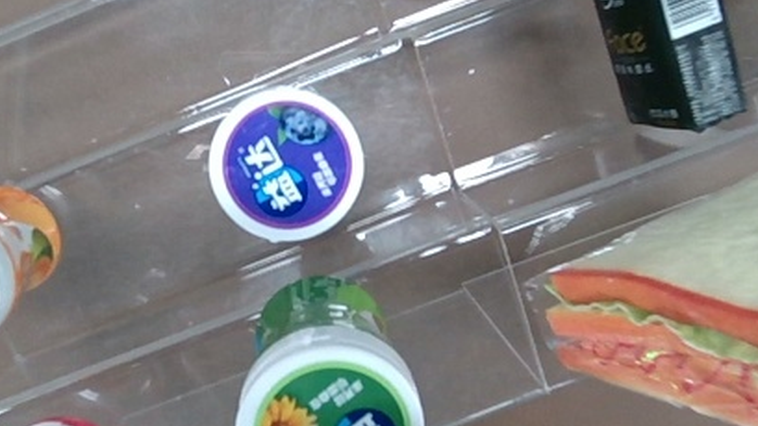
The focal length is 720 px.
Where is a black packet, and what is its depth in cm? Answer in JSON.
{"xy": [660, 8], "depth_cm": 27.3}
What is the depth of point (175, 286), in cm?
43.3
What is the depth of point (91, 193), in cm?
42.1
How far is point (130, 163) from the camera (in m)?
0.42
